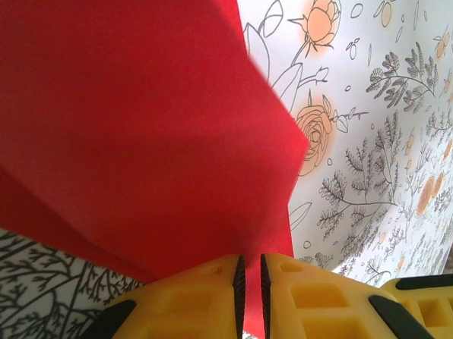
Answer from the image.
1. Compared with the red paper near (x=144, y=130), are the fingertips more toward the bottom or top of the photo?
bottom
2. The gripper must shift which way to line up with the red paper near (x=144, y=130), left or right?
left
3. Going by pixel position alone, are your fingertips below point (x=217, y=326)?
no
